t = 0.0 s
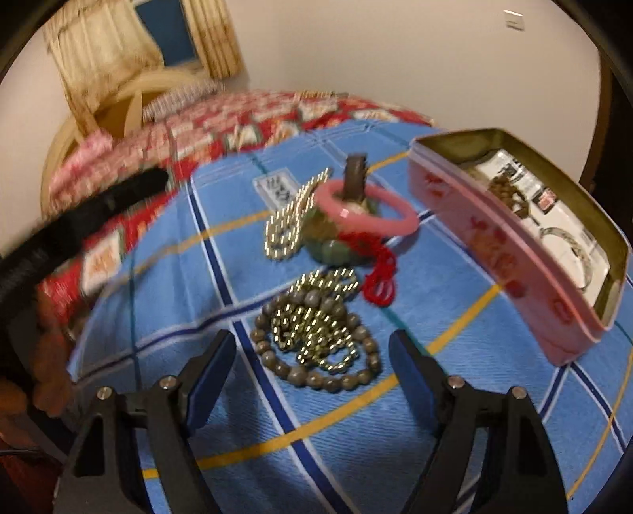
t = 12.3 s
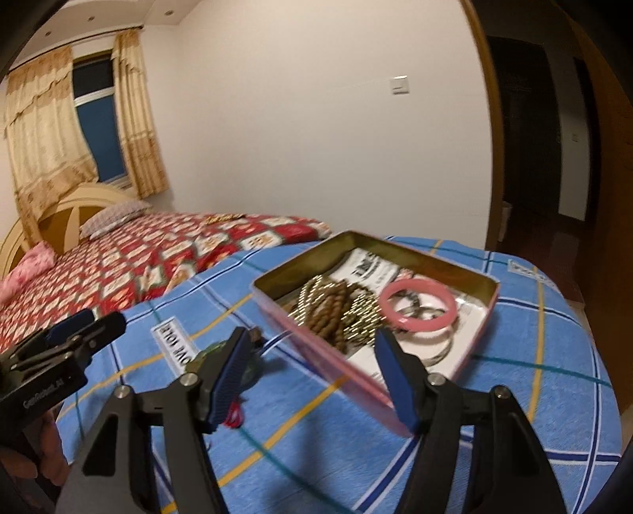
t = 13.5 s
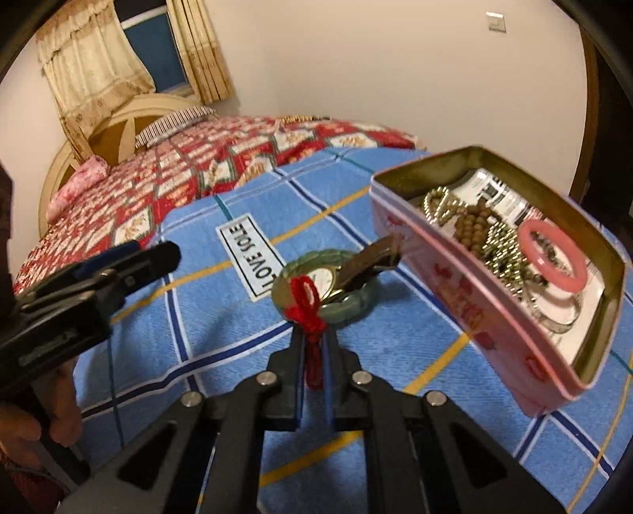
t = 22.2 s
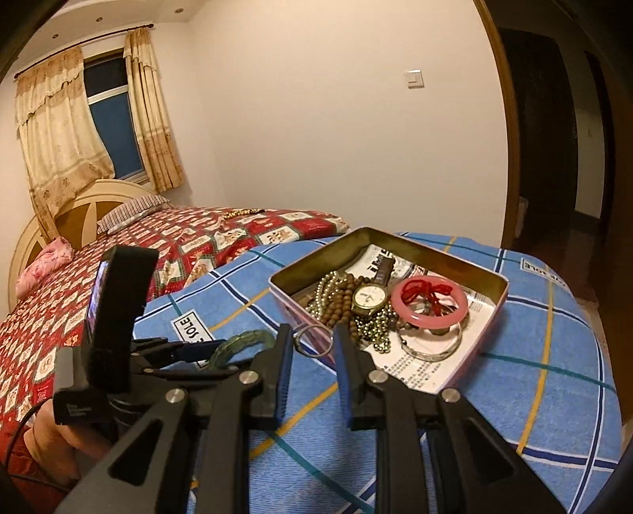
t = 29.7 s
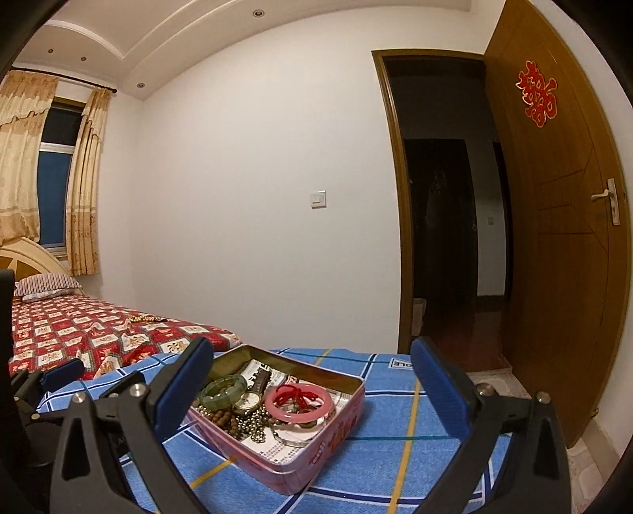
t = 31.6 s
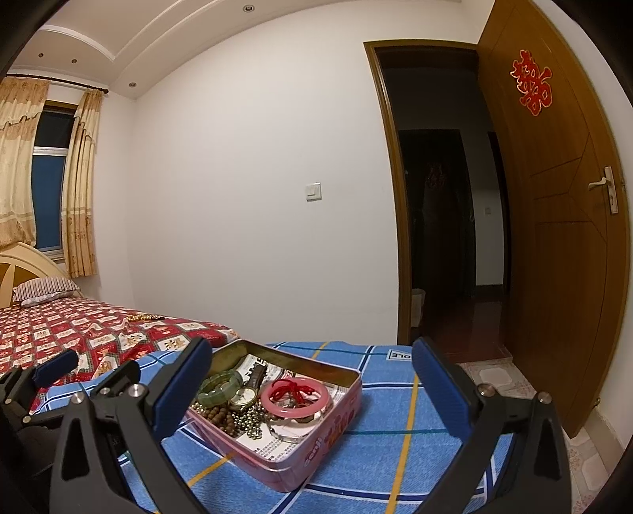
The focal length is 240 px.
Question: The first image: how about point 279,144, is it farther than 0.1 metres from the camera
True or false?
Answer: True.

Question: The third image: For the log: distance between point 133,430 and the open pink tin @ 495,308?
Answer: About 0.221 metres.

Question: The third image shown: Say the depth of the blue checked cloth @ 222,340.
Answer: About 0.147 metres.

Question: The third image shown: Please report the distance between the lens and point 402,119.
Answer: About 1.138 metres.

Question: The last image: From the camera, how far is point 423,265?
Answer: About 2.577 metres.

